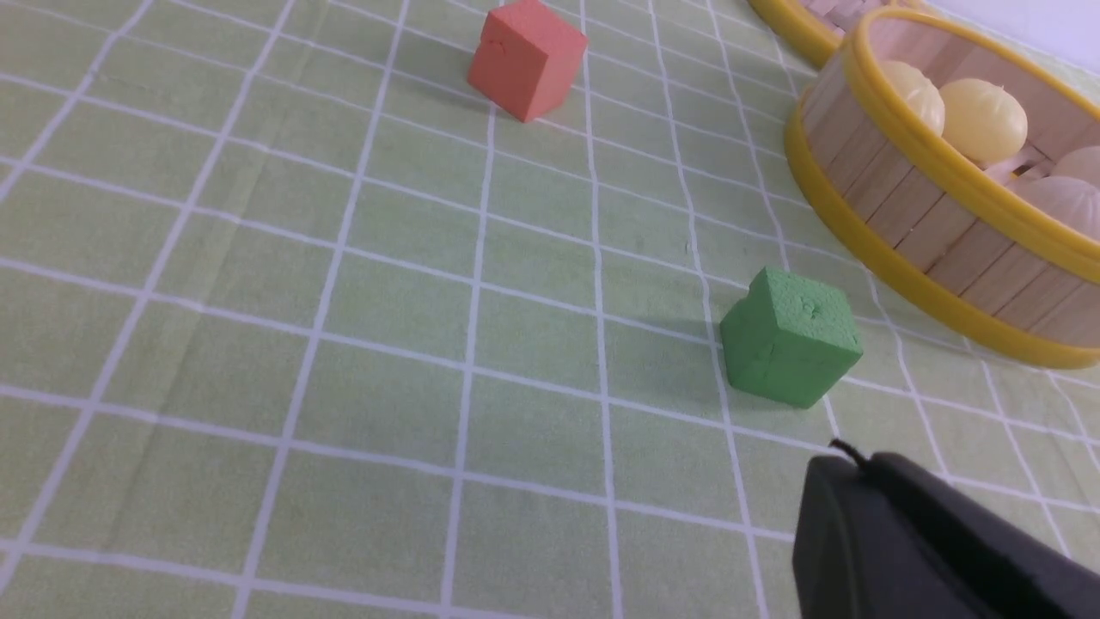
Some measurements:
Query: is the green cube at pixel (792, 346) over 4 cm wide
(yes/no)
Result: Yes
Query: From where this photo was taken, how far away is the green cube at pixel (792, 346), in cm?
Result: 27.2 cm
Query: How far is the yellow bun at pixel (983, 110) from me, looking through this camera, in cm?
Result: 43.6 cm
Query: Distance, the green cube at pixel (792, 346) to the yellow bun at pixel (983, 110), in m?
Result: 0.259 m
